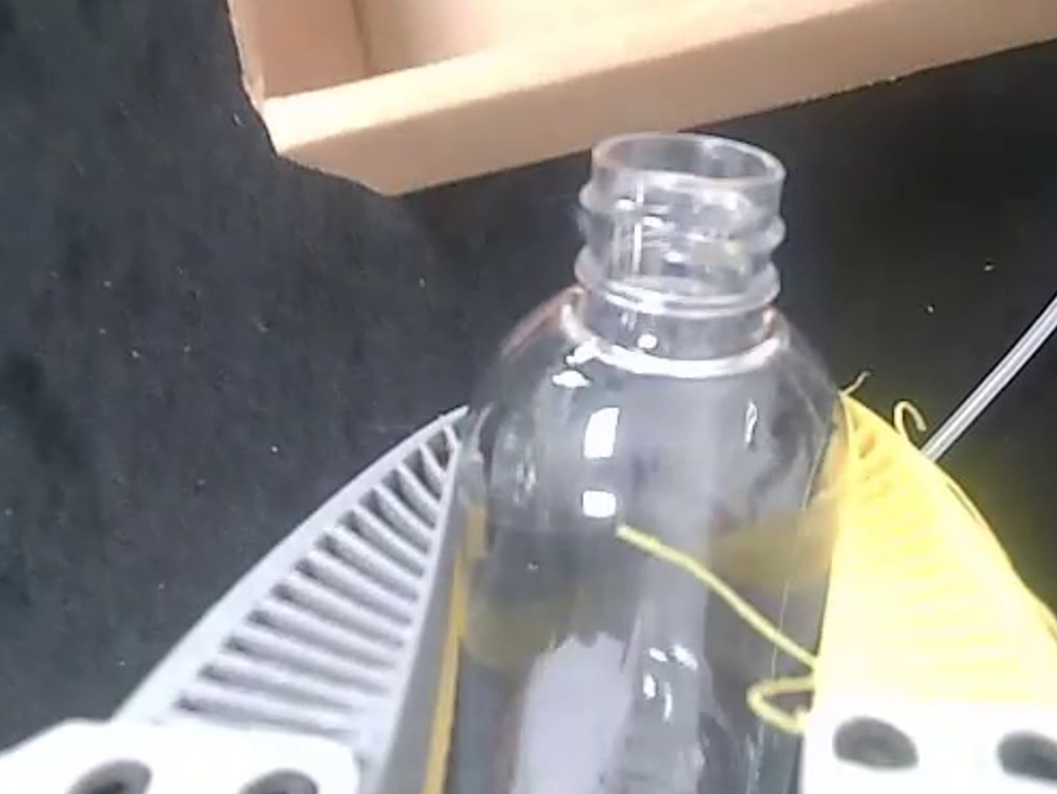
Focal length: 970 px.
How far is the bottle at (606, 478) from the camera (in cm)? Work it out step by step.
Real span ≈ 4.0 cm
Opposite edges: (457, 472), (819, 488)
Span in pixels = sqrt((819 - 457)^2 + (488 - 472)^2) = 362 px
Distance = focal length * real span / span in pixels = 970 * 4.0 / 362 = 10.7 cm
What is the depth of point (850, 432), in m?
0.119
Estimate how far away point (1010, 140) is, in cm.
19.0
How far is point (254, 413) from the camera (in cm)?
19.8
